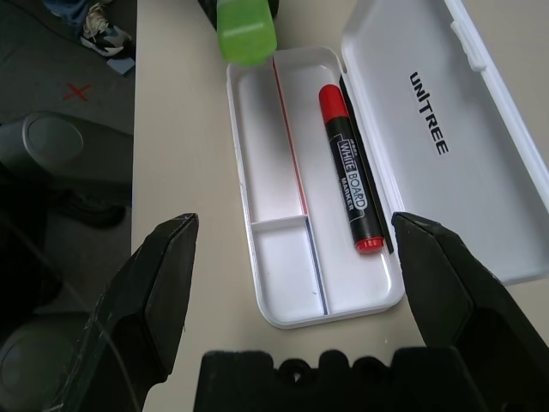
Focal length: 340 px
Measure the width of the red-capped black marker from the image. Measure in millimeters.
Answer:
16 mm
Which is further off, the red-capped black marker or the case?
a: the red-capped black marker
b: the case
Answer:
a: the red-capped black marker
